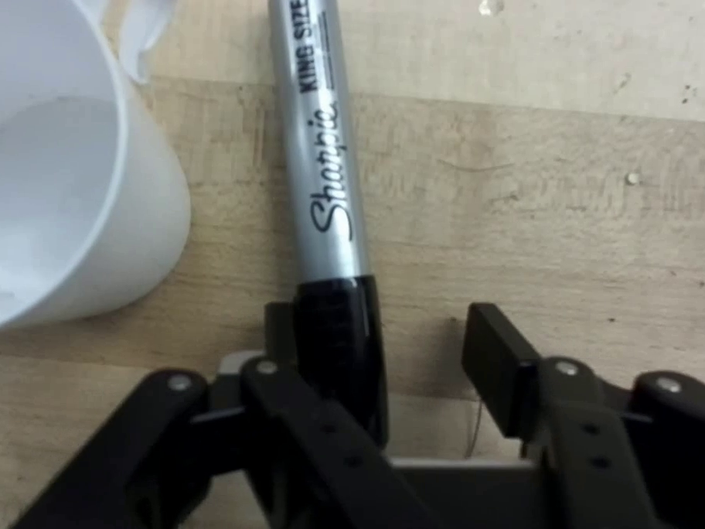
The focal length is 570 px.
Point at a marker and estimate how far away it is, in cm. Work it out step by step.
Pixel: (336, 306)
Opposite edges: (294, 225), (363, 219)
Span in the image = √((363 - 294)² + (225 - 219)²) = 69 px
Physical span ≈ 1.9 cm
Distance from the camera = focal length × physical span / span in the image = 570 × 1.9 / 69 = 15.7 cm
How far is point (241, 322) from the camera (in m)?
0.18
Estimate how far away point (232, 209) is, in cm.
17.9
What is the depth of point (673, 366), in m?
0.17
